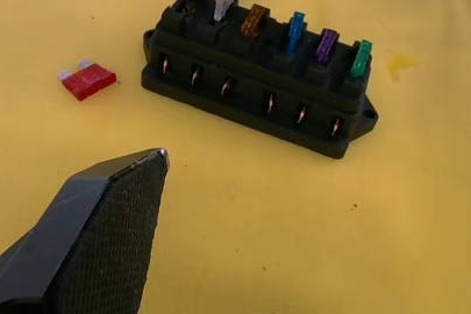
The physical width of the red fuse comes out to 1.8 cm.
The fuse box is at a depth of 18.8 cm.
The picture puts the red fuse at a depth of 19.7 cm.
